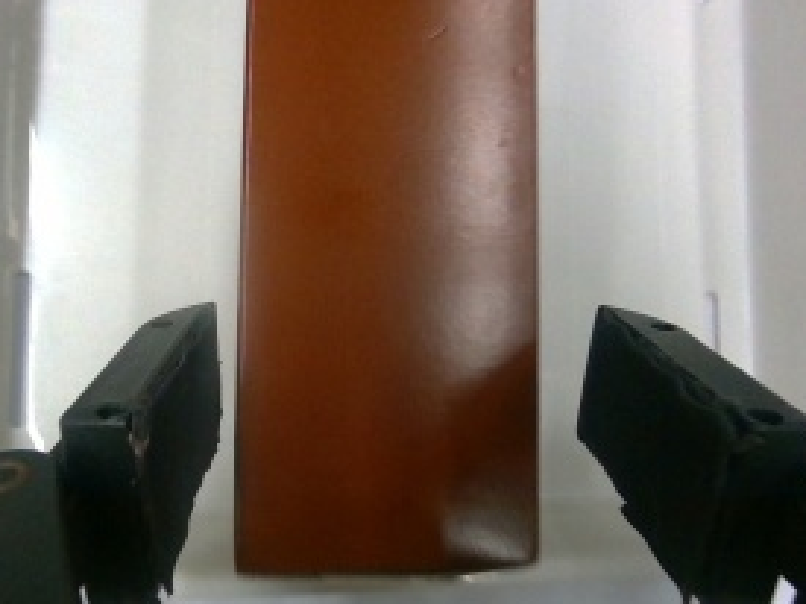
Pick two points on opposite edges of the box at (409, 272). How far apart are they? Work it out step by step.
Actual span ≈ 4.7 cm
Endpoints: (241, 272), (534, 272)
Span in the image = 534 - 241 = 293 px
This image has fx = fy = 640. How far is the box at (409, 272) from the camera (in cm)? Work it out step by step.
Depth = focal length * actual span / span in the image = 640 * 4.7 / 293 = 10.3 cm
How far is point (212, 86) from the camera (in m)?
0.153
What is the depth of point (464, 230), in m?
0.102
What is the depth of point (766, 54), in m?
0.163
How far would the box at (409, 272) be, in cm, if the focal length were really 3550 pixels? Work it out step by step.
Depth = focal length * actual span / span in the image = 3550 * 4.7 / 293 = 56.9 cm
